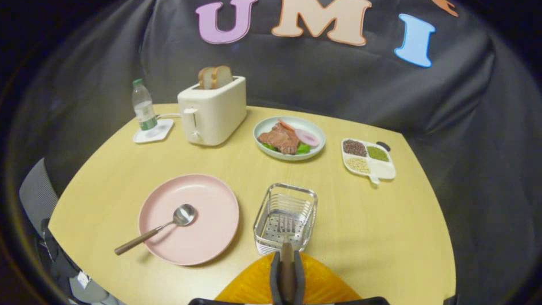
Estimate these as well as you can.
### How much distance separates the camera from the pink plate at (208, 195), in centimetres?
36.1 cm from the camera.

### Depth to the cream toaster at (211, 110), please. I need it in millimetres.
Somewhere near 426 mm.

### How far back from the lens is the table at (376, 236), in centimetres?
Depth: 29.1 cm.

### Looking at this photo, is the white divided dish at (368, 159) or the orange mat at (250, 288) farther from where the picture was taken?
I think the white divided dish.

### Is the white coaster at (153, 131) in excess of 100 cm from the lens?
nope

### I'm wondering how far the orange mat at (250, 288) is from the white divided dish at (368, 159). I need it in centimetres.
approx 48.6 cm

